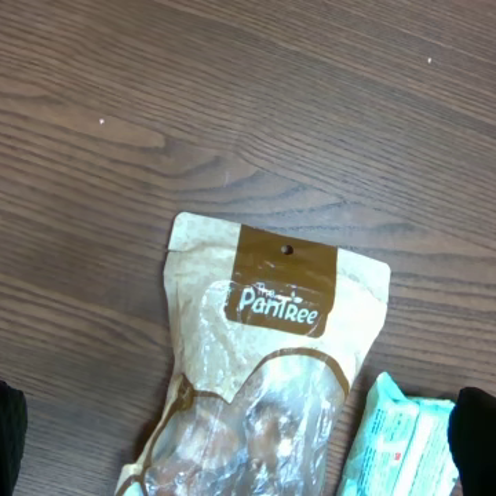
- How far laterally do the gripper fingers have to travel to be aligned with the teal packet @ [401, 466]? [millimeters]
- Probably 110 millimeters right.
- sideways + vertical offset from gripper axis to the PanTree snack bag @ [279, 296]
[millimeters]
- Move the gripper 30 millimeters right and 80 millimeters down.
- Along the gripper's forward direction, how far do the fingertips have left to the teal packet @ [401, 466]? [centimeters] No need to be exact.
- It's 13 centimeters.
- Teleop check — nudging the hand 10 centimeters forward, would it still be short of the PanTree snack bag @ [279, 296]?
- Yes
